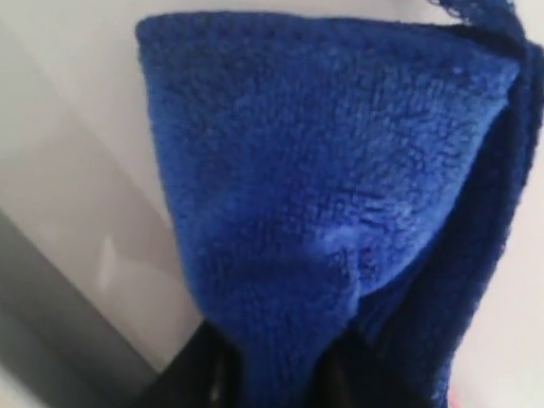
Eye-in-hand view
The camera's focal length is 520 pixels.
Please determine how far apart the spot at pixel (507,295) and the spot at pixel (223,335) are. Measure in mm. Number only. 95
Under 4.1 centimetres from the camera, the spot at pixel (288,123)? No
